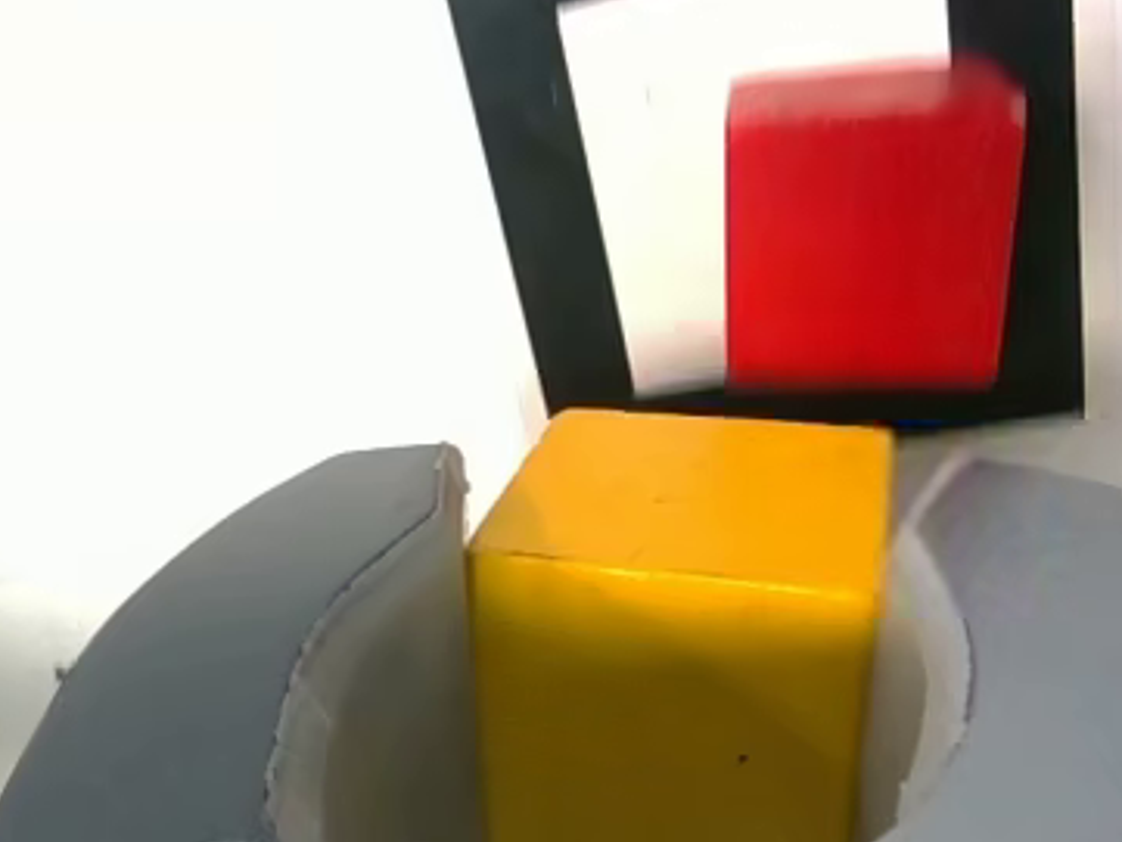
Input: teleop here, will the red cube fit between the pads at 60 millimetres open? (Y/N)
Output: Y
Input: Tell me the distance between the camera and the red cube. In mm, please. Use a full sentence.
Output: The distance from the camera to the red cube is 171 millimetres.
